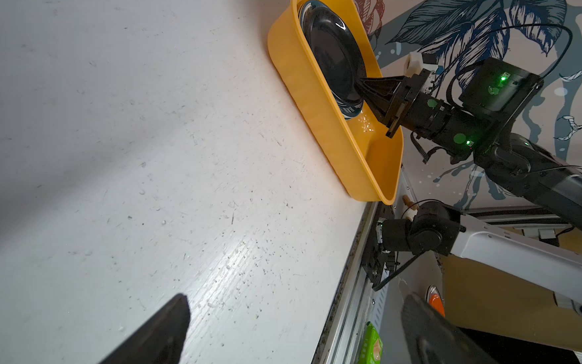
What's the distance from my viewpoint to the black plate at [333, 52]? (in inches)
14.7

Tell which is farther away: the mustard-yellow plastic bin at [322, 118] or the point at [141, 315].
mustard-yellow plastic bin at [322, 118]

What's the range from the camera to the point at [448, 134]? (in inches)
13.1

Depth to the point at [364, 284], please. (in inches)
16.7

